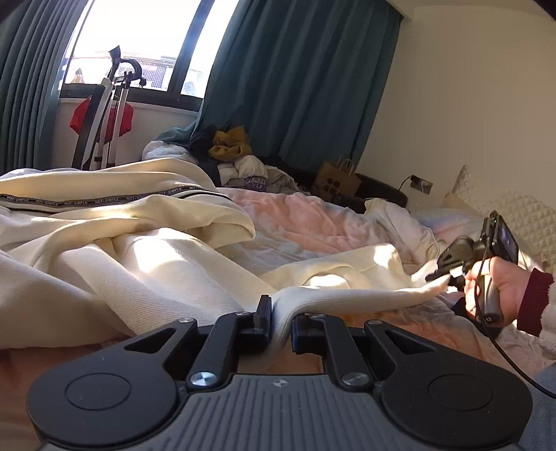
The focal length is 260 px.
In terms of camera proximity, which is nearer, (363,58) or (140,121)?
(140,121)

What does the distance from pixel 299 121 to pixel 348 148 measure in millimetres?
583

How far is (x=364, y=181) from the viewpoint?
6.219 feet

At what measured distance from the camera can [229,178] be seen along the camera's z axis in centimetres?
123.6

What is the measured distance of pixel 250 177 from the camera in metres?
1.253

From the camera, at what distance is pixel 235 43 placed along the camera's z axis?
1.253 m

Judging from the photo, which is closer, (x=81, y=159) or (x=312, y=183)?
(x=81, y=159)

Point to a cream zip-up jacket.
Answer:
(114, 243)

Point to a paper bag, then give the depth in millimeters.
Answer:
[337,180], 1883 millimeters

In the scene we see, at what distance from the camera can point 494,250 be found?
0.901 ft

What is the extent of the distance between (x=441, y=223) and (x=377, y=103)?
5.310 ft

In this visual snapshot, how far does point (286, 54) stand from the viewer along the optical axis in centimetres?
149.1

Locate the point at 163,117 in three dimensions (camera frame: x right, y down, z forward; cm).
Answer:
(-75.4, -79.6, 139.3)

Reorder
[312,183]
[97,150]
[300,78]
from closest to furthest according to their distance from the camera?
[97,150] → [300,78] → [312,183]

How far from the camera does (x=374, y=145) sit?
2114 mm

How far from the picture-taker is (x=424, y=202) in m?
1.702

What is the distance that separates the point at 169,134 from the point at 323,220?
3.737ft

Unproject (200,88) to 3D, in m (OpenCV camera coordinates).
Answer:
(-0.579, -1.100, 1.549)

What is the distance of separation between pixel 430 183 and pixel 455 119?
1.744ft
